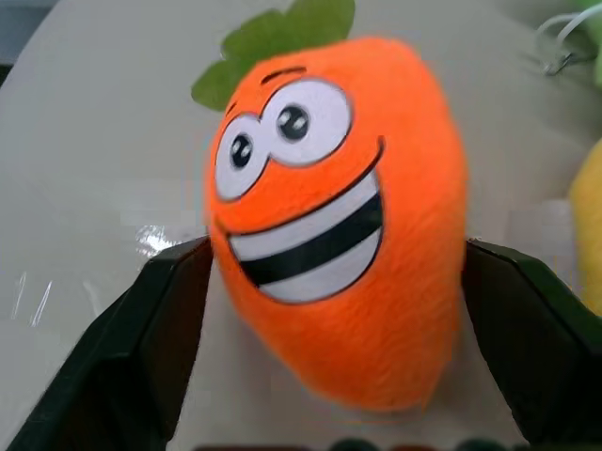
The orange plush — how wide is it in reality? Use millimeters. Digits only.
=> 62
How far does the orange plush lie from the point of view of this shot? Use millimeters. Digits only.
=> 82
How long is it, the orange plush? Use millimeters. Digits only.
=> 89
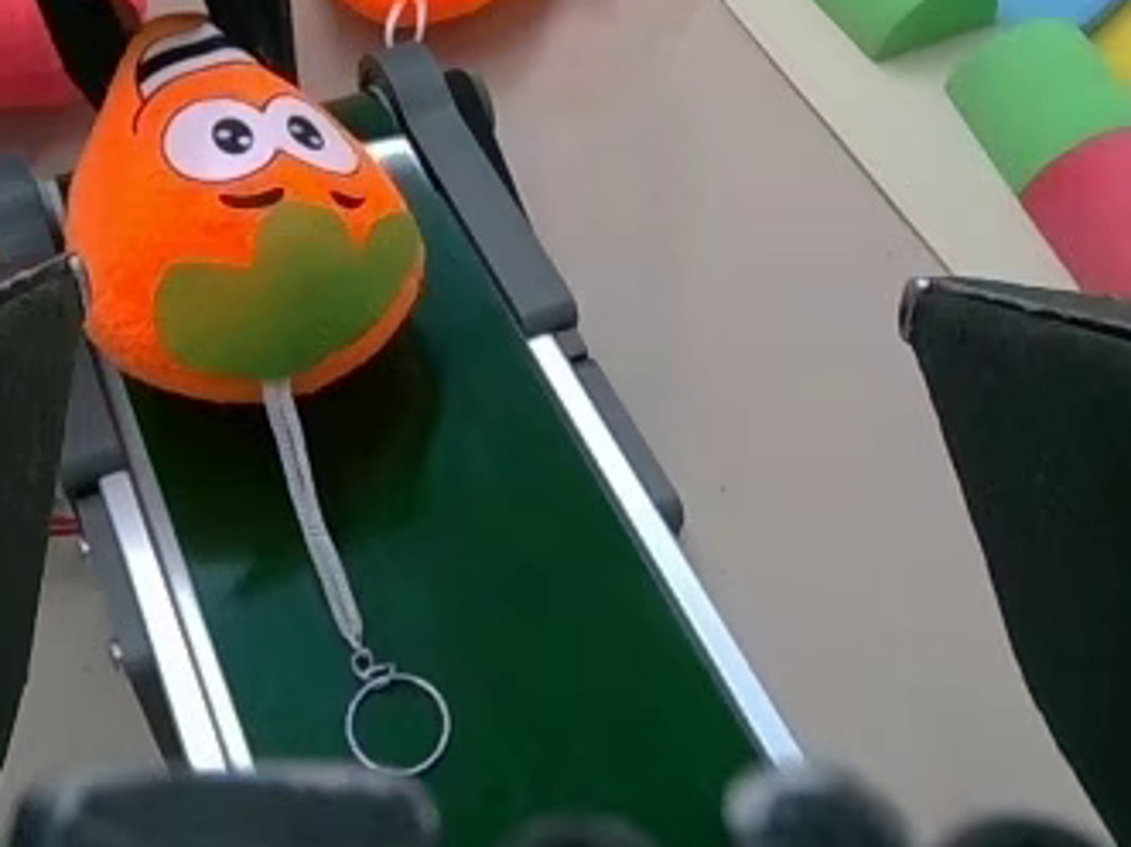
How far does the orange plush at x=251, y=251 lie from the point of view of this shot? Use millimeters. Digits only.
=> 218
